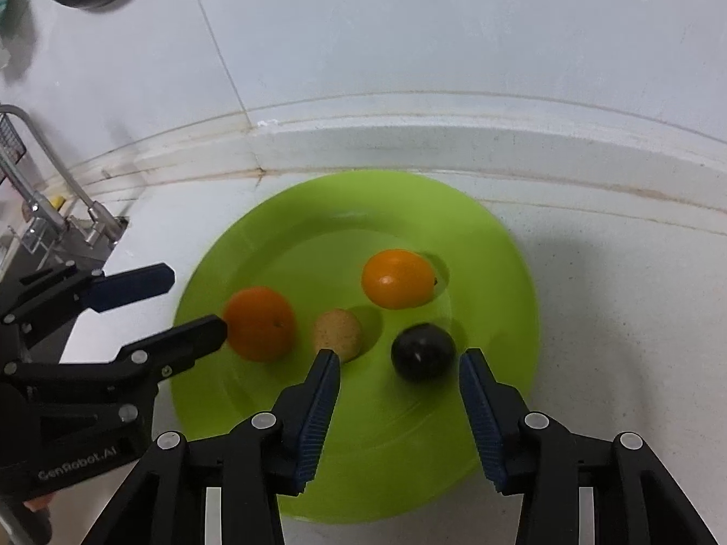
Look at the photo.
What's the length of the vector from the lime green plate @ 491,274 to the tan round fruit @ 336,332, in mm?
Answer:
roughly 86 millimetres
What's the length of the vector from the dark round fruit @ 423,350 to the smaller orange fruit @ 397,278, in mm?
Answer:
roughly 39 millimetres
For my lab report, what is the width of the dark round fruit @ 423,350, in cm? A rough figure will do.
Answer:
The dark round fruit @ 423,350: about 3 centimetres.
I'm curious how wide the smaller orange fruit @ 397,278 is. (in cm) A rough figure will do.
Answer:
I'd say 4 centimetres.
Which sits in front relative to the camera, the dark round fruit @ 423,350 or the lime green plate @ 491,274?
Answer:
The dark round fruit is closer to the camera.
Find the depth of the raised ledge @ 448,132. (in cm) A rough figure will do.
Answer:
Roughly 23 centimetres.
